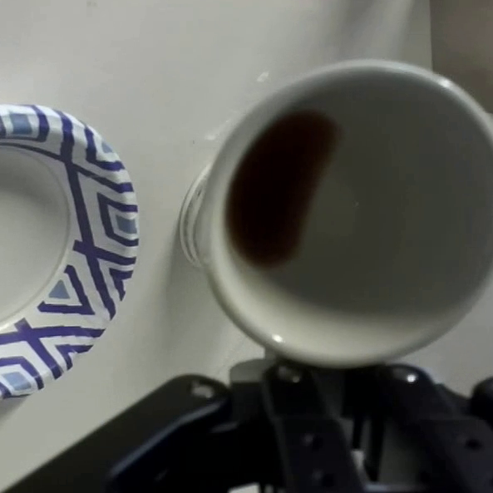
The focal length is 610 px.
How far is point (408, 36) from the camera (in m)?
0.530
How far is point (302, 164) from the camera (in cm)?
15.8
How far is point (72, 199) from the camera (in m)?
0.328
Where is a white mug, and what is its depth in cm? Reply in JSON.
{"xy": [346, 209], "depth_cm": 16.0}
